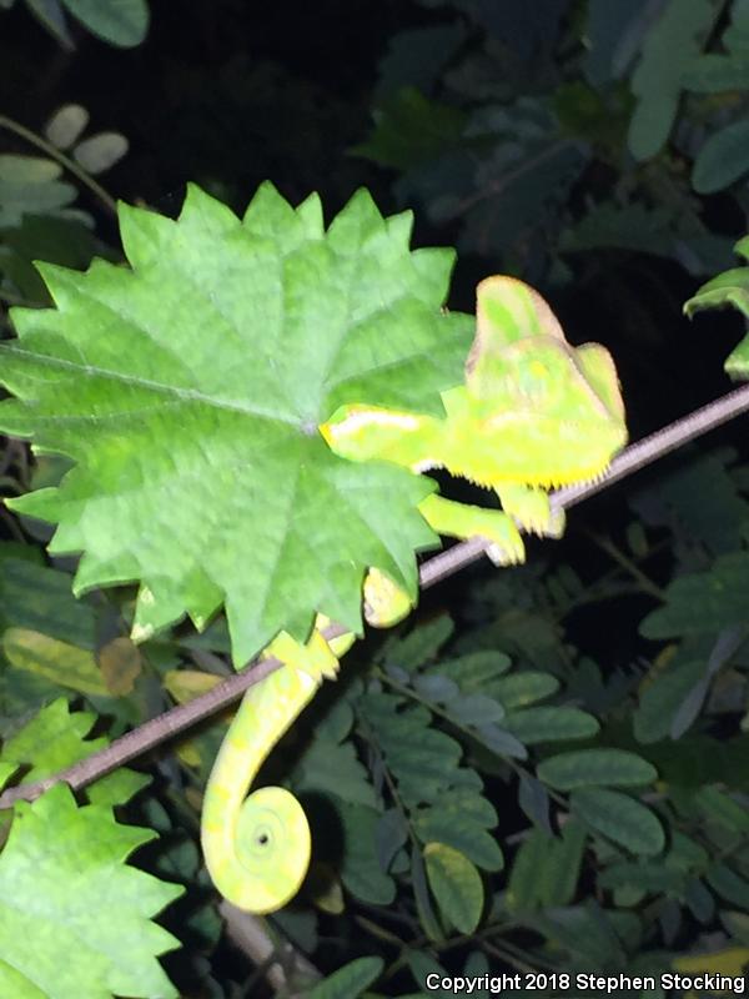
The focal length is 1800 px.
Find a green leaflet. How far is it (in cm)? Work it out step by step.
Position in the image: (596, 769)
Opposite edges: (537, 771), (654, 768)
Size in pixels = √((654 − 537)² + (771 − 768)²) = 117 px
Physical size ≈ 2.2 cm
Distance from the camera = focal length × physical size ÷ size in pixels = 1800 × 2.2 ÷ 117 = 33.8 cm
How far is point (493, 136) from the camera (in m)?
0.45
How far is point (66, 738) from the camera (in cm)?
27.2
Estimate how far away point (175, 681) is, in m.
0.32
